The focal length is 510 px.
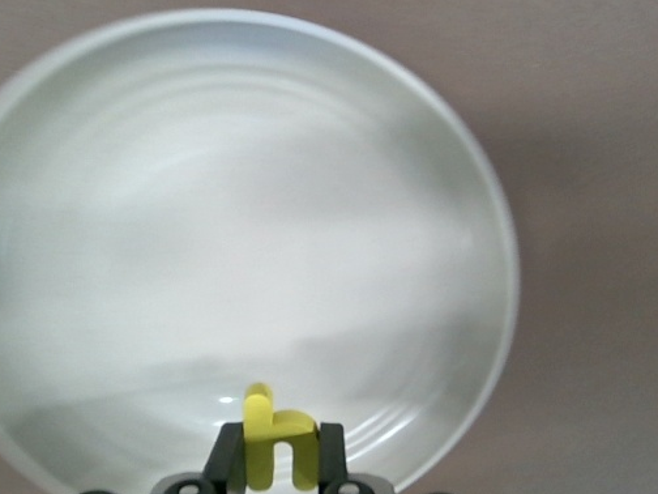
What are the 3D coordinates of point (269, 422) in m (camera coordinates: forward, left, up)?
(0.146, 0.018, -0.052)

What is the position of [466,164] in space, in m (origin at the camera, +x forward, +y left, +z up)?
(0.169, -0.045, 0.027)

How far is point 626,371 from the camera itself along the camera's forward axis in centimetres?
22.6

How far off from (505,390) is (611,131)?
11.5 cm

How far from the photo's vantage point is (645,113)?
19.1 cm

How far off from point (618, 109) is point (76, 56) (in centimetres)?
18.4

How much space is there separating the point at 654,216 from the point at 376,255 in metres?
0.114

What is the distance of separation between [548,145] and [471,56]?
45 millimetres

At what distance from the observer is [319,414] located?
212 millimetres

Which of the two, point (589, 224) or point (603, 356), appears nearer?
point (589, 224)

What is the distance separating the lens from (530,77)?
7.22 inches

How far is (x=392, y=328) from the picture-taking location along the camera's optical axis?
0.664ft

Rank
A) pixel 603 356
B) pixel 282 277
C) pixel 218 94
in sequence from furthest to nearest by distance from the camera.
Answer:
pixel 603 356 → pixel 282 277 → pixel 218 94

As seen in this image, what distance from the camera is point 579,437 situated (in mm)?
235

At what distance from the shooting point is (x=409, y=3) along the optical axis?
172mm

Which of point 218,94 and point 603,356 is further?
point 603,356

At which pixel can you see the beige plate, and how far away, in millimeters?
(223, 205), 182 millimeters

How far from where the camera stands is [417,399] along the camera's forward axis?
0.207m
